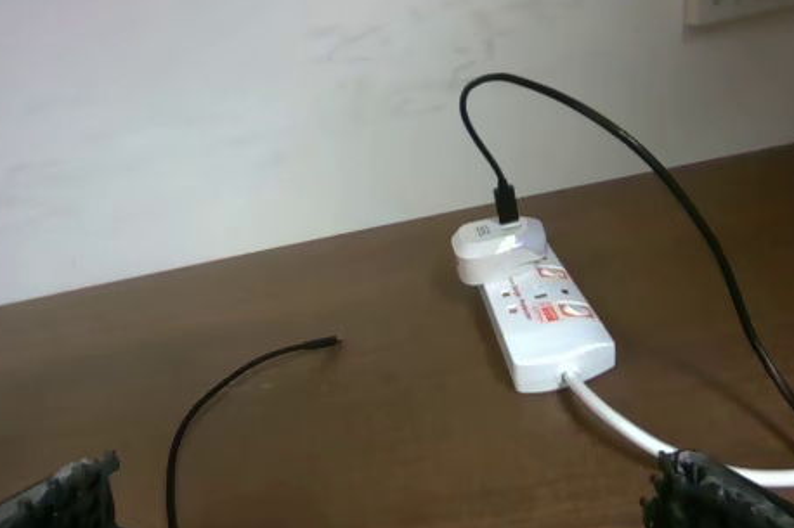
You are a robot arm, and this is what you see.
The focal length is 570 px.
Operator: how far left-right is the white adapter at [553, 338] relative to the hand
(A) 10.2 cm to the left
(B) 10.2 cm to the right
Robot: B
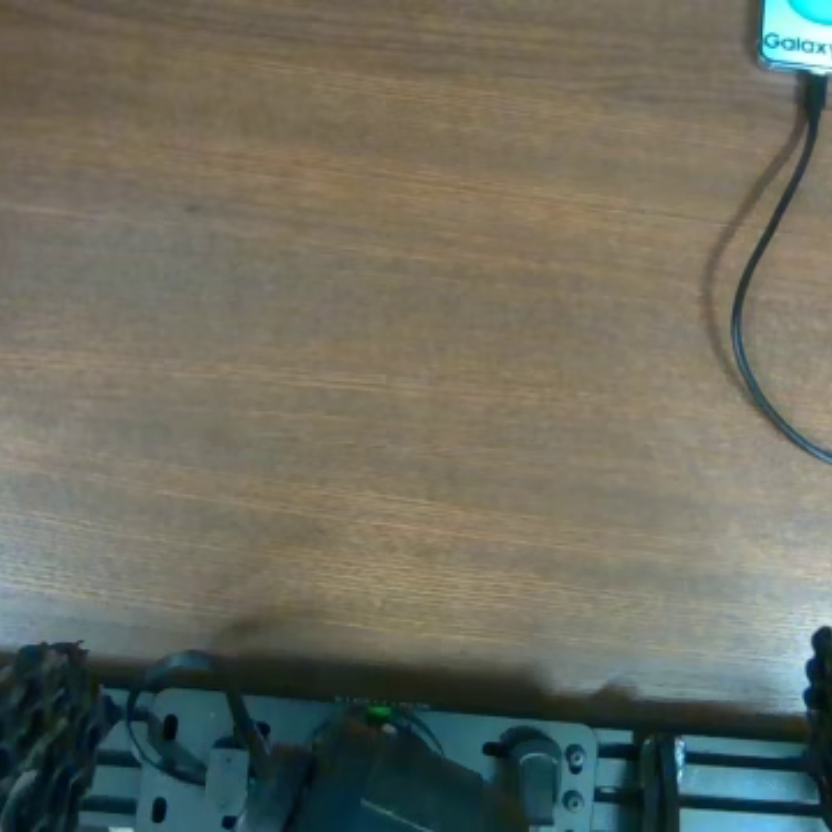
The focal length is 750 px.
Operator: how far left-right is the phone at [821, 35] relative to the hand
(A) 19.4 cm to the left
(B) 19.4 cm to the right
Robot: B
